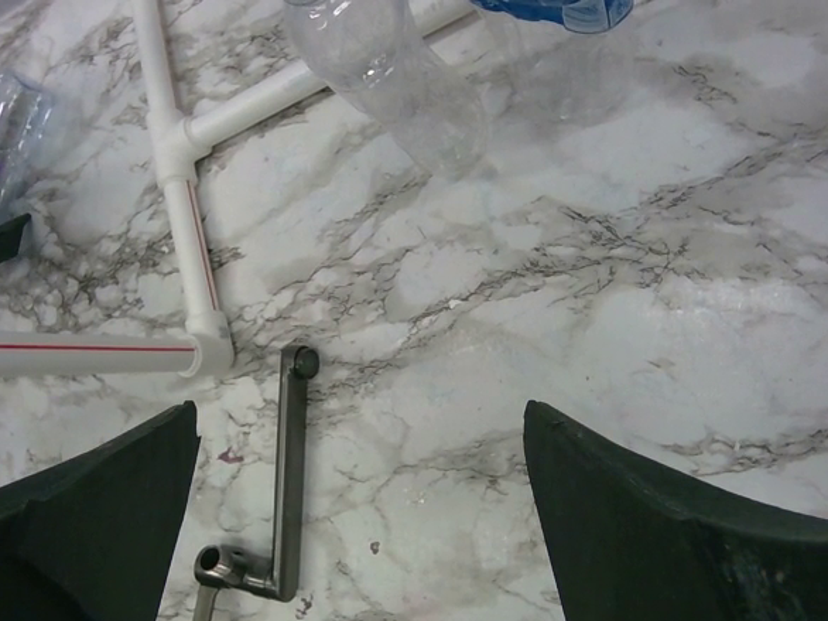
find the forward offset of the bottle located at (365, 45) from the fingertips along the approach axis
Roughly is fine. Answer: Roughly 18 centimetres
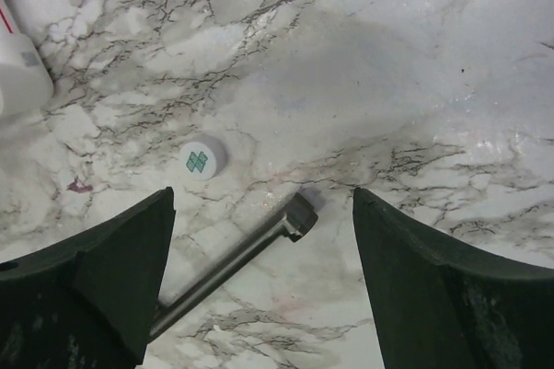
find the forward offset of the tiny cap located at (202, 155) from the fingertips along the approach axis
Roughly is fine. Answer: Roughly 7 centimetres
